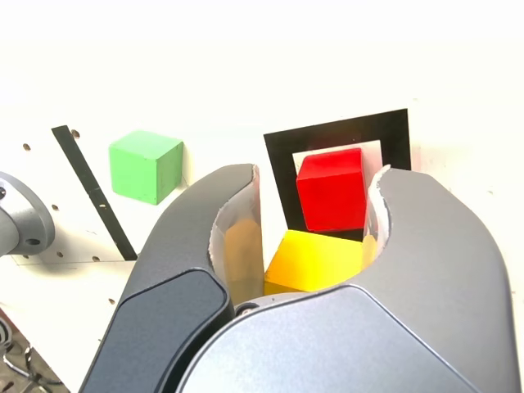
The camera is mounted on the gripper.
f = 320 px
- Is pulling the straight black strip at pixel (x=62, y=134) to the right in the photo a way to move it away from the green cube at pixel (x=144, y=159)?
= no
- With x increasing to the right across the image, is the x-coordinate of the green cube at pixel (x=144, y=159) less than that of the red cube at pixel (x=330, y=179)?
= yes
- Scanning the image left to right, which of the straight black strip or the red cube at pixel (x=330, y=179) would the arm reach last?
= the red cube
